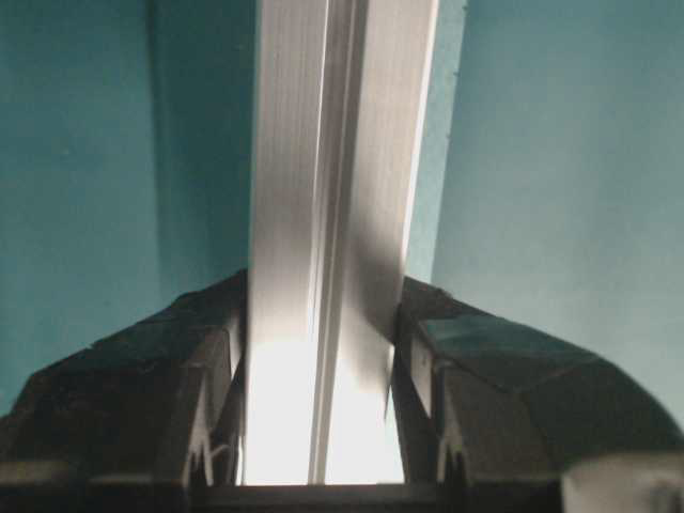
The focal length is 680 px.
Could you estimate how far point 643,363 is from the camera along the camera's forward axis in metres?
0.26

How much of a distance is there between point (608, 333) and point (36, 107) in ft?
0.72

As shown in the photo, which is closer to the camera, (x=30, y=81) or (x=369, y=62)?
(x=369, y=62)

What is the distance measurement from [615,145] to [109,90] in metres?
0.17

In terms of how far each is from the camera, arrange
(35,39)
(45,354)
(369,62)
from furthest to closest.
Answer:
1. (45,354)
2. (35,39)
3. (369,62)

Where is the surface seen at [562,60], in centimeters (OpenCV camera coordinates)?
(7.5, -6.2, 21.9)

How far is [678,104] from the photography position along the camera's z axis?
8.83 inches

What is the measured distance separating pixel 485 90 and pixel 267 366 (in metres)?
0.14

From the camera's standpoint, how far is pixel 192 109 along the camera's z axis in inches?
8.78

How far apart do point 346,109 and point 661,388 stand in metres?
0.21

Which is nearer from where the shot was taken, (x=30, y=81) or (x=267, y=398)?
(x=267, y=398)

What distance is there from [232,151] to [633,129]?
0.443 ft

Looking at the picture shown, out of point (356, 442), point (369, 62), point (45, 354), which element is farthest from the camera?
point (45, 354)

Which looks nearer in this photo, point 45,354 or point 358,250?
point 358,250

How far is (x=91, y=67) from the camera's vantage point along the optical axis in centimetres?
21.7

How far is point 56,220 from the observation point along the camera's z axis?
9.28 inches

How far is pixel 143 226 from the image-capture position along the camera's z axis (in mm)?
238

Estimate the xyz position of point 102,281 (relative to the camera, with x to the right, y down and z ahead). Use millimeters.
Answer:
(-82, 11, 245)

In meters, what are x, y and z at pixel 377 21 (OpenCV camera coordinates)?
(0.008, -0.037, 0.110)

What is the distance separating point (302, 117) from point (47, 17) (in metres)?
0.14

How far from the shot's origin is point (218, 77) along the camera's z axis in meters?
0.22

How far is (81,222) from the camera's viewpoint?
236 millimetres

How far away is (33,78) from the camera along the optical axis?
0.716ft
